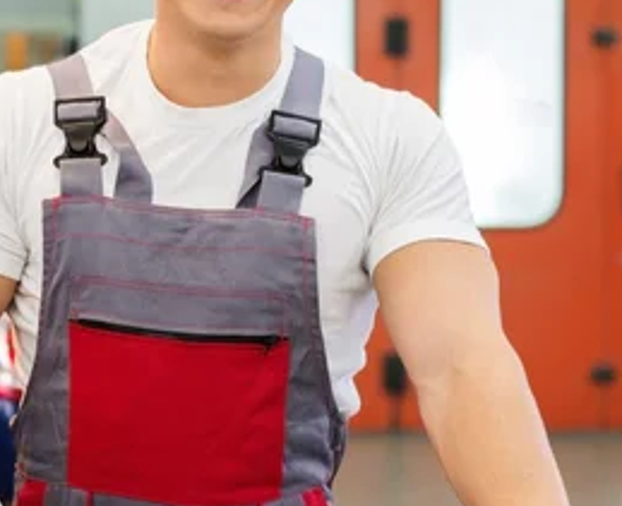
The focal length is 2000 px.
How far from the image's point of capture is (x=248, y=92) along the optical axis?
205 cm

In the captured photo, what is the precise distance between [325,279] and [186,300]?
0.47ft

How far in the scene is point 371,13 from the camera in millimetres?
8914

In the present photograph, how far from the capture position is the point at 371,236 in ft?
6.66

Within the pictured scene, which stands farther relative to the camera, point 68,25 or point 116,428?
point 68,25

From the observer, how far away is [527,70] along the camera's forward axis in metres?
8.94

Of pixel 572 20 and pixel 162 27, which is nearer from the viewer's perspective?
pixel 162 27

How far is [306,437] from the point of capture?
201cm

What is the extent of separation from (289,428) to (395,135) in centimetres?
31

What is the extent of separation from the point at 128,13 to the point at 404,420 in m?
2.17

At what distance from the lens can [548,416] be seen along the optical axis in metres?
8.92

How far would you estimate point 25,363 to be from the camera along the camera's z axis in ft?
6.78

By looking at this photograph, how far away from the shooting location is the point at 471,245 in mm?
2006

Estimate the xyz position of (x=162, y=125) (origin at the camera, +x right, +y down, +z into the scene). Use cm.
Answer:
(-15, -13, 201)

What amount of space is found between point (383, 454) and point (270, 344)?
6329mm

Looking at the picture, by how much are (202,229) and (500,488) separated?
389mm

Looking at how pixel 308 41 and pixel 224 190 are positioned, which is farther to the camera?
pixel 308 41

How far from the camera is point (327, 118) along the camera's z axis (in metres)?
2.04

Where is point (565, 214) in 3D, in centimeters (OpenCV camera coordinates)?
(113, -17, 896)

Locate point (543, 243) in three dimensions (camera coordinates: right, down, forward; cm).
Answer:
(103, -4, 895)

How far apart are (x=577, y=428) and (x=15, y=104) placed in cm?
712
